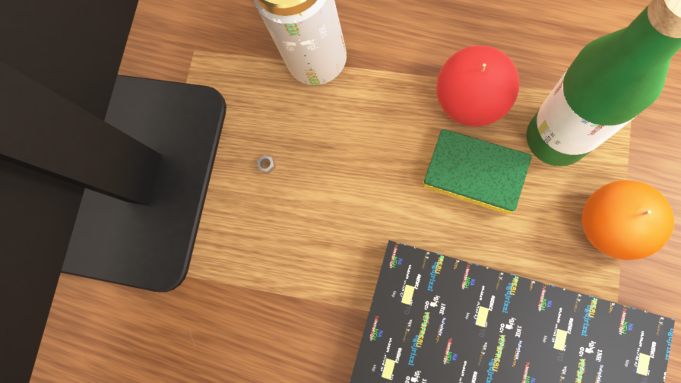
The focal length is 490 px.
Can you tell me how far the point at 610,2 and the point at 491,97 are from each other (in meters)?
0.192

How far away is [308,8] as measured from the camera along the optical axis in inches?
15.49

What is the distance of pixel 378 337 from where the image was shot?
427mm

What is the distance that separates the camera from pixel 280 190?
50.1 centimetres

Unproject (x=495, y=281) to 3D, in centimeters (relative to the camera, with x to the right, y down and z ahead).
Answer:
(13.4, 7.8, 42.4)

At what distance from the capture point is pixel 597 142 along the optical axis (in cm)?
40.0

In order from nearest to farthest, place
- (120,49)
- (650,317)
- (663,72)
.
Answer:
(663,72)
(650,317)
(120,49)

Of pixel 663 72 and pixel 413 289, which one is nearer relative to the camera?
pixel 663 72

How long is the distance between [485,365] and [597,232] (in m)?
0.145

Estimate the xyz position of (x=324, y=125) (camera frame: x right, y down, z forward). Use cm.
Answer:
(-1.6, -6.8, 51.0)

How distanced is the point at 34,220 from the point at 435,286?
13.16 inches

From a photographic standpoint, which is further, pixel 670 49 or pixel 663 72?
pixel 663 72

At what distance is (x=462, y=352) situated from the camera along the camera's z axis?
16.38 inches

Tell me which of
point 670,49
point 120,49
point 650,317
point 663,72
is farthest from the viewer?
point 120,49

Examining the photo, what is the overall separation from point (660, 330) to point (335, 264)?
0.280 metres

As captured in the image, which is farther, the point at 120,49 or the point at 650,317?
the point at 120,49

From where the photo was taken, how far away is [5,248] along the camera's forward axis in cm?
36.9

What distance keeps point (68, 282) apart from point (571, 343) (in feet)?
1.594

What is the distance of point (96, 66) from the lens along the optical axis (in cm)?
43.6

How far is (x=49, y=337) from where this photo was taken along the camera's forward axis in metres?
0.501

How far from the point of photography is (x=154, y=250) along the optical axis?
495mm

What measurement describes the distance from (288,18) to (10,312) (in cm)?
31.7

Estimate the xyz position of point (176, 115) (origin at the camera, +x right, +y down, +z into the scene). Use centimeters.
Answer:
(-17.4, -8.1, 52.3)
